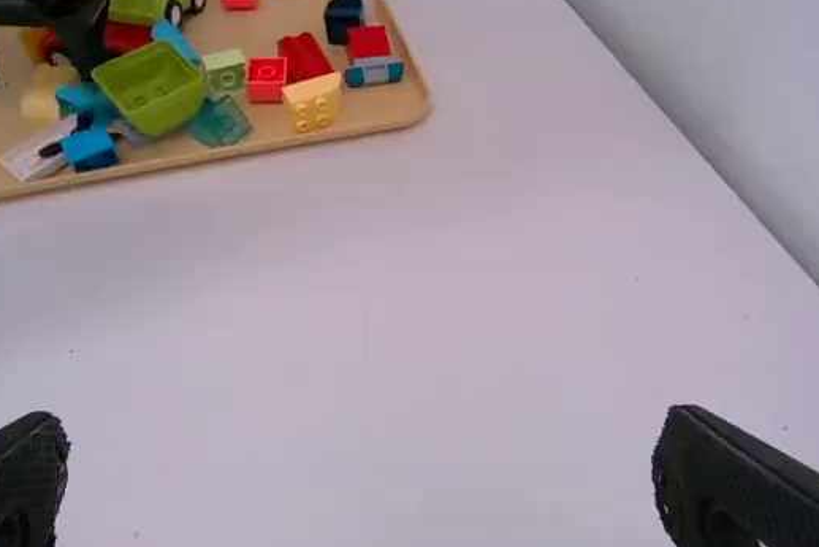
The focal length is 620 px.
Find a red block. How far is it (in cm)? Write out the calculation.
Pixel: (266, 73)
Edges: (267, 57), (267, 102)
Size in the image = 102 - 57 = 45 px
Real size ≈ 3.8 cm
Depth = focal length * real size / size in the image = 620 * 3.8 / 45 = 52.4 cm
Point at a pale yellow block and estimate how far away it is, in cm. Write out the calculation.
Pixel: (312, 99)
Edges: (291, 110), (341, 96)
Size in the image = sqrt((341 - 291)^2 + (110 - 96)^2) = 52 px
Real size ≈ 4.1 cm
Depth = focal length * real size / size in the image = 620 * 4.1 / 52 = 48.9 cm
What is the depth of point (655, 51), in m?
0.541
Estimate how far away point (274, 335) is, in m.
0.378
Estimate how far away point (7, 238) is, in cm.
42.2
